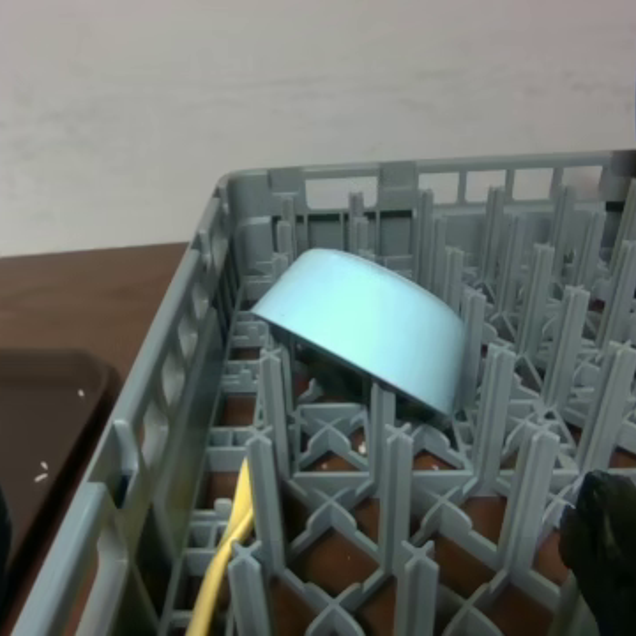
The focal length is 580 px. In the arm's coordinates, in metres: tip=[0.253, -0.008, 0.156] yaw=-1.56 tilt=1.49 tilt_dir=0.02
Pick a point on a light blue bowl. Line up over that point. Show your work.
Light blue bowl: at (341, 301)
Where the gripper would land: below the picture
Offset right in the picture ≈ 0.024 m
Offset up in the picture ≈ 0.167 m
Picture right, in the arm's axes = (cos(yaw), sin(yaw)) = (cos(-1.56), sin(-1.56)) = (0.011, -1.000)
Picture up, in the arm's axes = (-sin(yaw), cos(yaw)) = (1.000, 0.011)
Move = offset right · picture right + offset up · picture up = 0.024 · (0.011, -1.000) + 0.167 · (1.000, 0.011) = (0.167, -0.022) m
Target = tip + move = (0.253, -0.008) + (0.167, -0.022) = (0.420, -0.030) m
Distance to move = √(0.167² + (-0.022)²) = 0.168 m
Lined up to begin with (within 0.02 m)? 0.168 ≥ 0.02, so no
